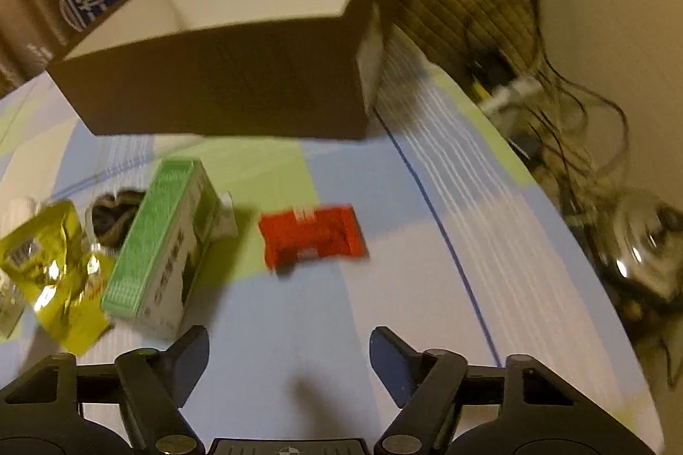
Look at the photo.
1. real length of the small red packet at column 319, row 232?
about 64 mm
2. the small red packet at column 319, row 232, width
about 32 mm
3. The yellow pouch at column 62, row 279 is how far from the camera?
about 255 mm
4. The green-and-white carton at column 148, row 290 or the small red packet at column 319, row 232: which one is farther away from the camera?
the small red packet
